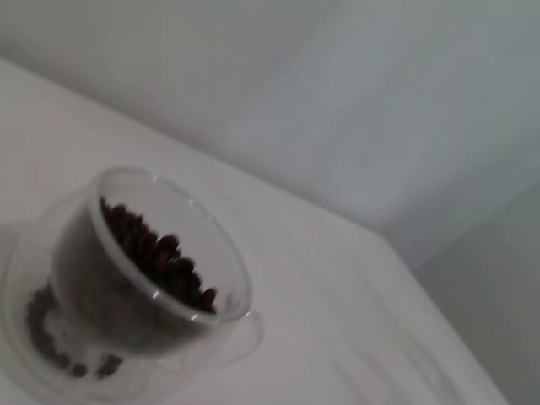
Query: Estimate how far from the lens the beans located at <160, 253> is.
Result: About 9.6 in
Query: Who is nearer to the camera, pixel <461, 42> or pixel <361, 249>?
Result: Pixel <461, 42>
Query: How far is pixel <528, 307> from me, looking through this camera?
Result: About 38.0 in
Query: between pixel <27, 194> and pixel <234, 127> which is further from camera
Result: Pixel <234, 127>
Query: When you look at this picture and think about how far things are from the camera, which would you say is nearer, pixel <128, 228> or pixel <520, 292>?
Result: Pixel <128, 228>
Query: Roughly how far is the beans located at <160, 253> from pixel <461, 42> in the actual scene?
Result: About 19.9 in
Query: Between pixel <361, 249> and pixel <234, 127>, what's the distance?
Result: About 12.5 in
